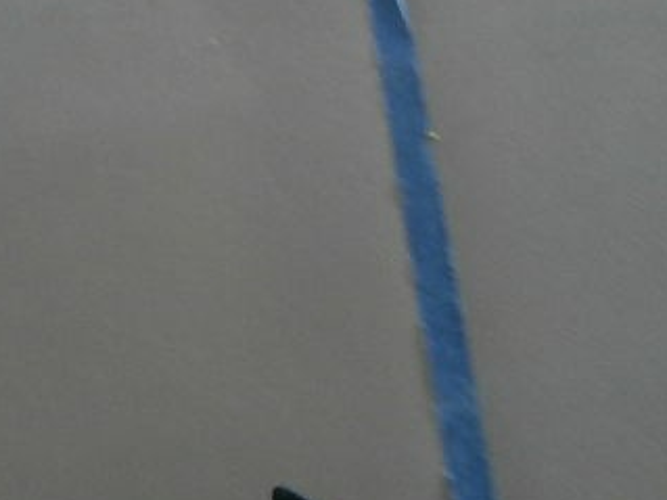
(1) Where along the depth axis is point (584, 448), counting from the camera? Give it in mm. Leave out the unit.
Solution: 214
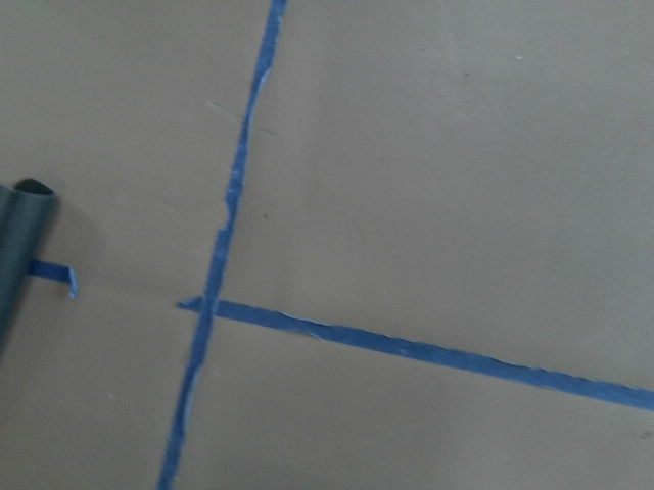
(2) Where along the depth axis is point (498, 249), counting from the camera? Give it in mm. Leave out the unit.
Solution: 257
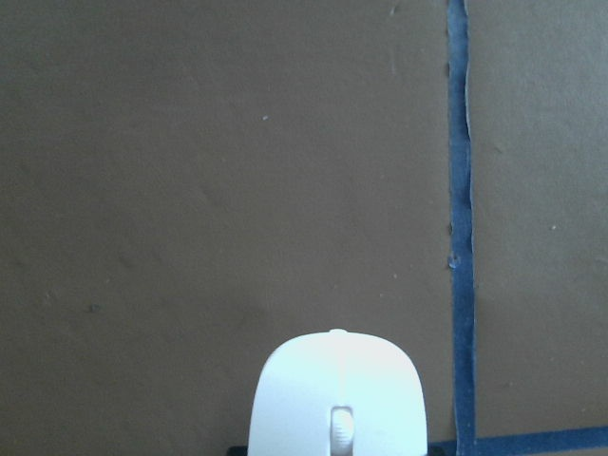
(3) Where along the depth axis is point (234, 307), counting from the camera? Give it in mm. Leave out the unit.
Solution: 188
